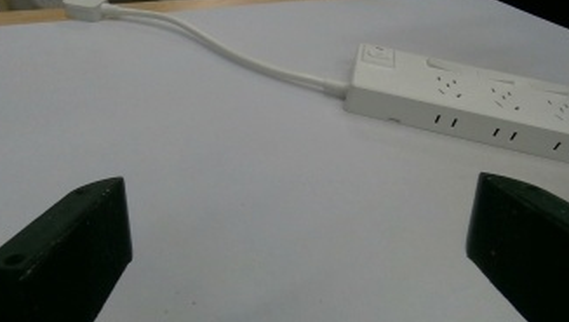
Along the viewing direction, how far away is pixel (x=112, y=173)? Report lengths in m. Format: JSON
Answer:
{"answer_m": 0.222}
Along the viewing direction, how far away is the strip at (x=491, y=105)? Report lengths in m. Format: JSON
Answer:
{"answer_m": 0.302}
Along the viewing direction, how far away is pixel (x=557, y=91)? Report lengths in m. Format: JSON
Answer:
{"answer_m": 0.337}
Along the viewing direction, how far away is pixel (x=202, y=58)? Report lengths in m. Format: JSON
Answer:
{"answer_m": 0.349}
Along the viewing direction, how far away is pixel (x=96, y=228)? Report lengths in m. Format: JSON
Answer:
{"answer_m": 0.077}
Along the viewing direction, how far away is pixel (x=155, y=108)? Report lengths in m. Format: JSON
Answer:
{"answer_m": 0.278}
